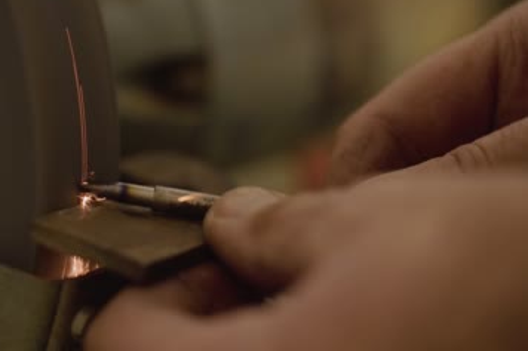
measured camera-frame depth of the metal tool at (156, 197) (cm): 28.3
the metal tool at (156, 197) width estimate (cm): 0.7
